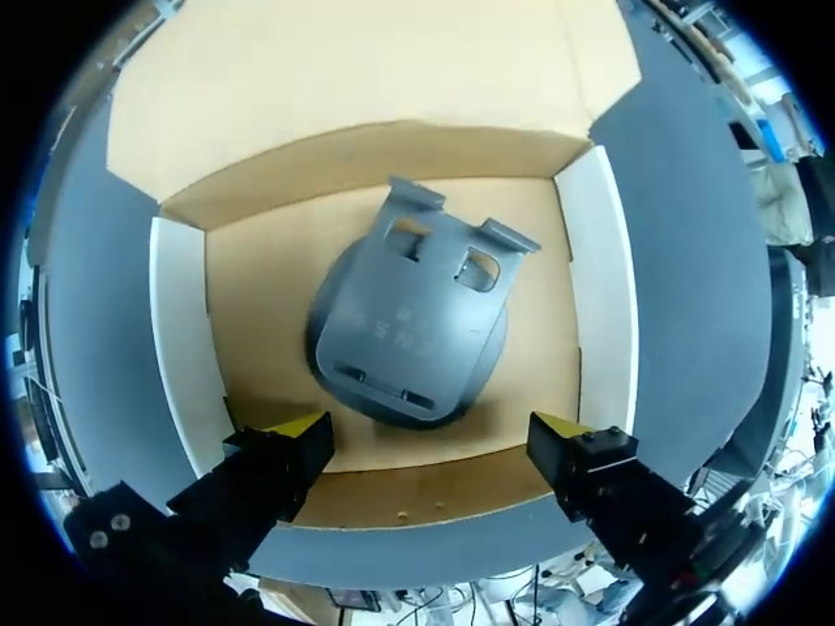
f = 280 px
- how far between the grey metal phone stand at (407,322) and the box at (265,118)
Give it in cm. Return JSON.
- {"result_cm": 9.9}
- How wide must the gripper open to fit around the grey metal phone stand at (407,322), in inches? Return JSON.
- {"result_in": 3.4}
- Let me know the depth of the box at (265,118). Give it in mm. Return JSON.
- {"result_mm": 66}
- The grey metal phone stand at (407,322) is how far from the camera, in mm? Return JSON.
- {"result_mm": 102}
